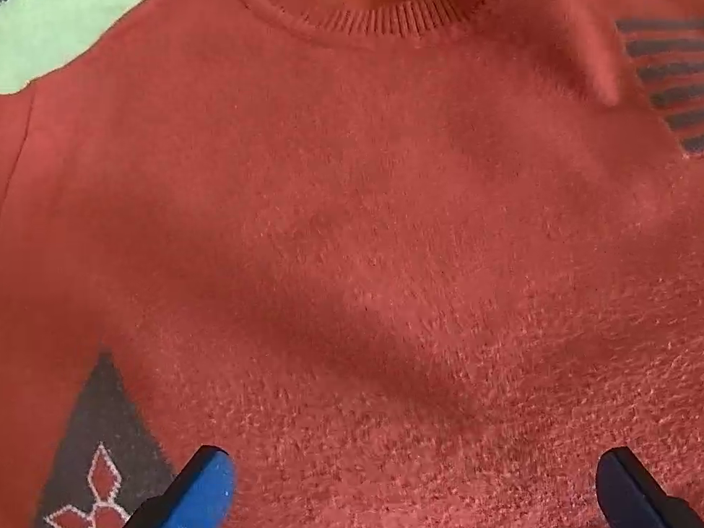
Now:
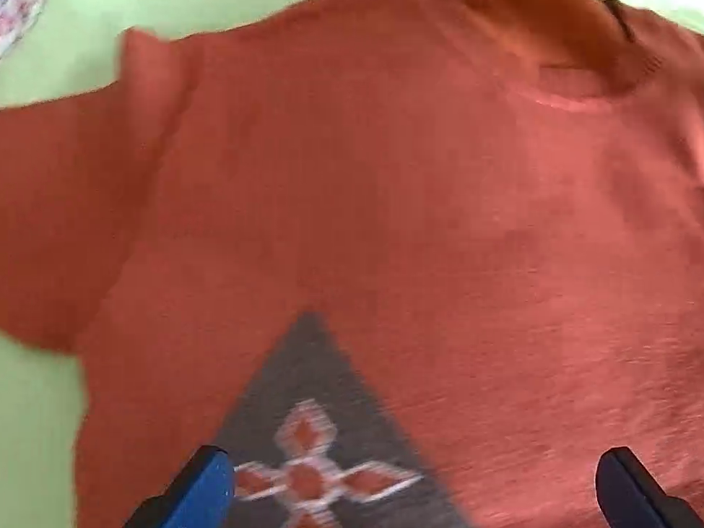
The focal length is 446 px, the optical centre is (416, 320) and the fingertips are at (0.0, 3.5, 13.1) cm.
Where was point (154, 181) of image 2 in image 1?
out of view
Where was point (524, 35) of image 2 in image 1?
out of view
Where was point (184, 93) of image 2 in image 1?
[22, 143]
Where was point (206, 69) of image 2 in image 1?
[38, 113]
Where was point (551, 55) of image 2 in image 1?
out of view
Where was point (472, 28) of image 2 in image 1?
out of view
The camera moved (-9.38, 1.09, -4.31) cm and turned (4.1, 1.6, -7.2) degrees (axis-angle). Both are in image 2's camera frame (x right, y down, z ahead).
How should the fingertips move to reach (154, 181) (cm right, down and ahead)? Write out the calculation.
In image 1: out of view, so can't triangulate
Estimated depth ≈ 21.2 cm
Right of the camera ≈ -14.8 cm
Down from the camera ≈ -7.9 cm
Offset = (right, down, depth) - fingertips = (-14.8, -7.9, 21.2) - (0.0, 3.5, 13.1) = (-14.8, -11.4, 8.1) cm
Between the fingers? no
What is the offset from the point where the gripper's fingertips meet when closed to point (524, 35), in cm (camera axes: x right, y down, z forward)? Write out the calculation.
In image 1: out of view, so can't triangulate
Estimated depth ≈ 25.0 cm
Right of the camera ≈ 7.3 cm
Down from the camera ≈ -19.3 cm
Offset = (right, down, depth) - fingertips = (7.3, -19.3, 25.0) - (0.0, 3.5, 13.1) = (7.3, -22.8, 11.9) cm
Between the fingers? no
